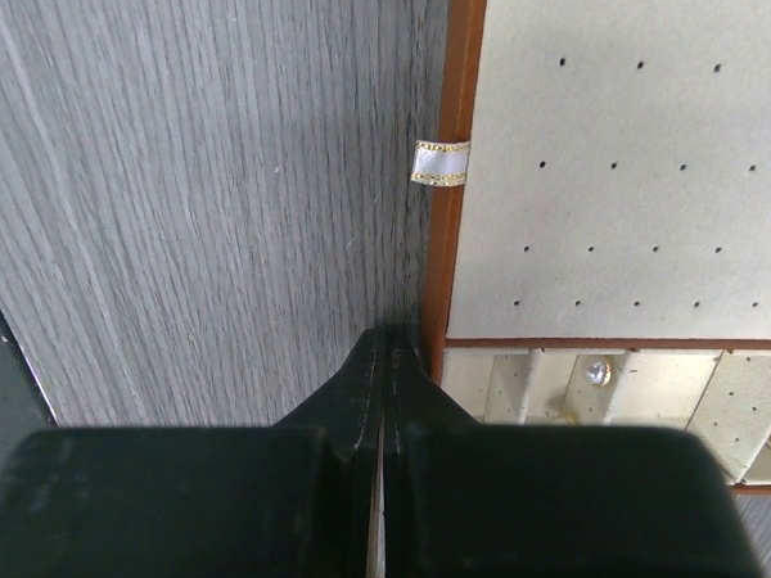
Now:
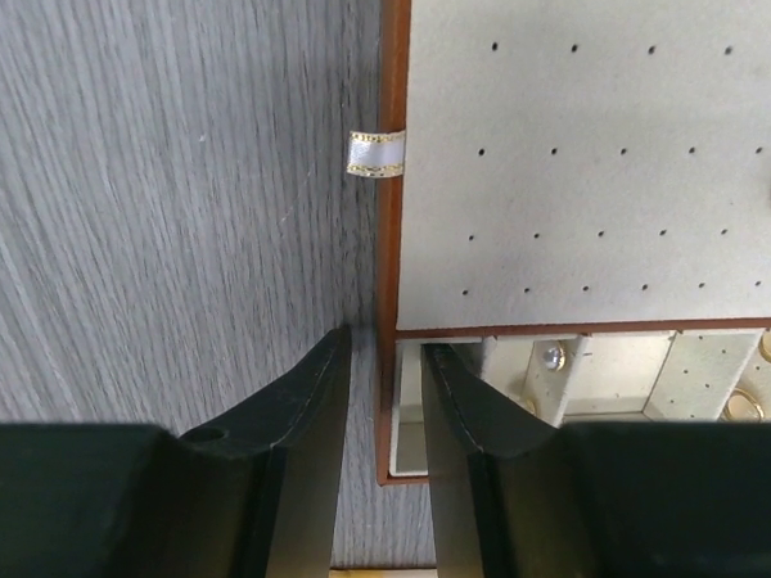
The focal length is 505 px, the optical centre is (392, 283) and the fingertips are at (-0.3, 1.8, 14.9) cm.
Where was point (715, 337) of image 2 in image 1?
[764, 358]
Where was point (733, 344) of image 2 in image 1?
out of view
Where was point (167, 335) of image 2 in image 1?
[236, 355]
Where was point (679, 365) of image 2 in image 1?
[724, 386]
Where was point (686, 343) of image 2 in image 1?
[733, 364]
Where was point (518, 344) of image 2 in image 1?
[563, 358]
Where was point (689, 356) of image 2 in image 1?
[736, 377]
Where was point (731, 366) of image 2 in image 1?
out of view
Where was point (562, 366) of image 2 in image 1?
[607, 382]
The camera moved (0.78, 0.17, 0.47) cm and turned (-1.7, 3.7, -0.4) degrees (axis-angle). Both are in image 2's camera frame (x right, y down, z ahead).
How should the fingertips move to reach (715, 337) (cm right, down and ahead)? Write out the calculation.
Same point in image 1: (764, 358)
Lens distortion: too large to triangulate
Estimated depth ≈ 14.1 cm
Right of the camera = (x - centre x) · depth / focal length = (715 - 392) · 14.1 / 505 = 9.0 cm
Down from the camera = (y - centre y) · depth / focal length = (337 - 283) · 14.1 / 505 = 1.5 cm
Offset = (right, down, depth) - fingertips = (9.0, 1.5, 14.1) - (-0.3, 1.8, 14.9) = (9.3, -0.3, -0.8) cm
Between the fingers? no
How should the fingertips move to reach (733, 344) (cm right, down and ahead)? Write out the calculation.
Same point in image 1: out of view, so can't triangulate
Estimated depth ≈ 13.8 cm
Right of the camera = (x - centre x) · depth / focal length = (733 - 392) · 13.8 / 505 = 9.3 cm
Down from the camera = (y - centre y) · depth / focal length = (344 - 283) · 13.8 / 505 = 1.7 cm
Offset = (right, down, depth) - fingertips = (9.3, 1.7, 13.8) - (-0.3, 1.8, 14.9) = (9.6, -0.1, -1.1) cm
Between the fingers? no
